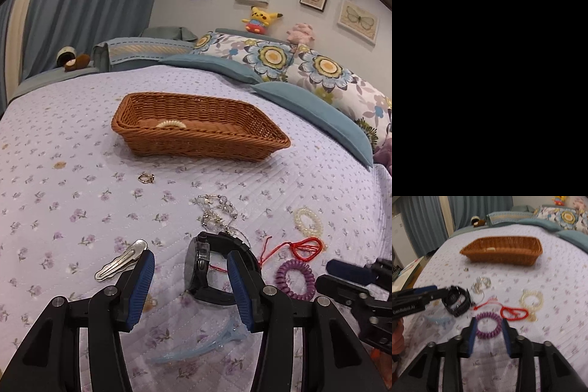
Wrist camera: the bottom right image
Q: Please determine whether point (461, 300) is closer to the camera than point (420, 284).
A: Yep
Q: how much further back is point (479, 234) compared to point (448, 269)
Report lengths in cm. No need to be exact. Digits only.
A: 42
Q: So how far is point (440, 334) from point (461, 300) (cm)? No need to be exact. Digits only.
A: 9
Q: Please report the distance between the lens and point (473, 221). Report lengths in cm. No need to be exact. Digits only.
A: 169
